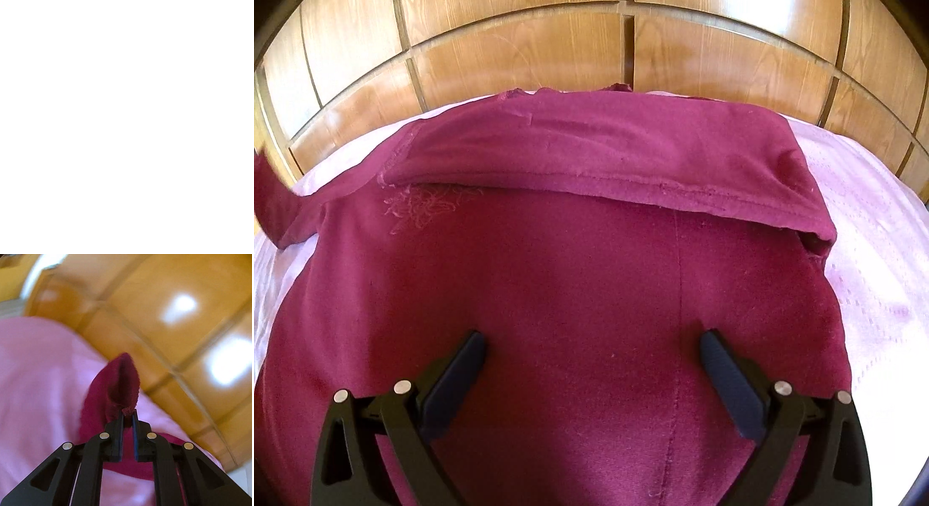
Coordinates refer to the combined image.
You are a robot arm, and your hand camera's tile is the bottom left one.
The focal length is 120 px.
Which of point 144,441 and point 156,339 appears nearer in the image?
point 144,441

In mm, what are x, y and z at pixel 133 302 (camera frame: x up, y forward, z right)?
(274, 357, 24)

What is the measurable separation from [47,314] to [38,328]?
248 millimetres

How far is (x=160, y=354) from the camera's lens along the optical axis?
0.427m

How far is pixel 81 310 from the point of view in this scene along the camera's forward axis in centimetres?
40.7

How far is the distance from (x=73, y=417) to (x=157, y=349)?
35.3cm

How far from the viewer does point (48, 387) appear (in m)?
0.219

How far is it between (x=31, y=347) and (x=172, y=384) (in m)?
0.512

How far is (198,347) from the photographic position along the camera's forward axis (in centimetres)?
37.2

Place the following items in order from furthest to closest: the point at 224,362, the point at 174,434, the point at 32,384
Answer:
the point at 174,434 → the point at 224,362 → the point at 32,384

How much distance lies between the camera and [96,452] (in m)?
0.058

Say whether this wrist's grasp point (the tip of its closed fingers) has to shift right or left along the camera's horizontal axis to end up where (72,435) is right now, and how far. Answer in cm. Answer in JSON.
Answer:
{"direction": "left", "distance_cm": 10.5}

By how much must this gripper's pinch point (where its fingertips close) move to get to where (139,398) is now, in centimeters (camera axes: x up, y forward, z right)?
(-2.7, 30.3, 4.7)

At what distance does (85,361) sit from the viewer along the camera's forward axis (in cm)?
34.5

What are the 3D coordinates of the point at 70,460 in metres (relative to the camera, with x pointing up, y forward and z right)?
(-0.045, 0.051, -0.031)

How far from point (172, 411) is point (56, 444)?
0.504 metres

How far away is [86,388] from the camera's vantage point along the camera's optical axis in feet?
0.962

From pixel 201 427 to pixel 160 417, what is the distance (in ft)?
1.039

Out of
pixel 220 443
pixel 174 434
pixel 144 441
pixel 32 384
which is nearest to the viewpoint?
pixel 144 441

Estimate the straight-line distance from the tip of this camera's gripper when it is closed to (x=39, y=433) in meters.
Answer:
0.168

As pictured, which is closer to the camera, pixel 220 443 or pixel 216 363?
pixel 216 363

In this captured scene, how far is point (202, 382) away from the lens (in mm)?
428

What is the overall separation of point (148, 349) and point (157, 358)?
0.049 m

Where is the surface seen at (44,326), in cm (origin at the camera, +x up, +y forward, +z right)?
(17.9, 30.1, -26.9)

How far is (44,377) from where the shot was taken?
8.81 inches

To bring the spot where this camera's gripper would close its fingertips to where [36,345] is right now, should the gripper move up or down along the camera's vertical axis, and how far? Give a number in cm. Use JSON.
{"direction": "up", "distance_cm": 13.1}

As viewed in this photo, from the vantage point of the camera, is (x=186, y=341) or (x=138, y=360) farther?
(x=138, y=360)
